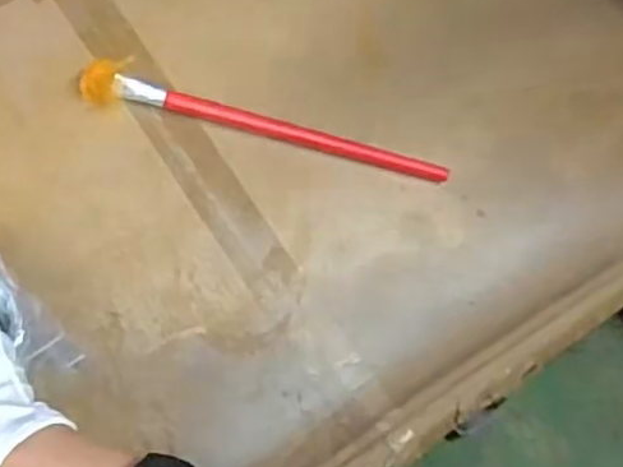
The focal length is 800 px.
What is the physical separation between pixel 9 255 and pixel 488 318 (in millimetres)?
350

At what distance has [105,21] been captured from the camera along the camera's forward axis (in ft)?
2.054

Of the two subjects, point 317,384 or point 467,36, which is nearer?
point 317,384

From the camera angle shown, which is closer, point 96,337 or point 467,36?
point 96,337

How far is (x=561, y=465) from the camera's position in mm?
1560

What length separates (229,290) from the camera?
59.2 centimetres

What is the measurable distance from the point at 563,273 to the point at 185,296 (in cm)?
28.1

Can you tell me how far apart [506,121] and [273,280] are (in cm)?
24.1

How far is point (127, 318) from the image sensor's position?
56.6 cm

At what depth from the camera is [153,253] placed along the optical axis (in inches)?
23.13

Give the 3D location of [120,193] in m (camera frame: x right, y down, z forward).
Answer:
(-0.146, -0.030, 0.591)

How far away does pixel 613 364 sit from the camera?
1622mm

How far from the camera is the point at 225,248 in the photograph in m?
0.600

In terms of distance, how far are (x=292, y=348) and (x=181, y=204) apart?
0.434ft

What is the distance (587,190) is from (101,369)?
39.7 centimetres

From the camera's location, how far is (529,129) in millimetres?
703

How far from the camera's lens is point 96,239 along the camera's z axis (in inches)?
22.80

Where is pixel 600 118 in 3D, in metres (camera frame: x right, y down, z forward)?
(0.218, -0.094, 0.714)

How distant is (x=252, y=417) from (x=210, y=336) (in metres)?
0.063

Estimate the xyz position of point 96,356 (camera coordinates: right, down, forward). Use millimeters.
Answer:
(-152, 87, 549)
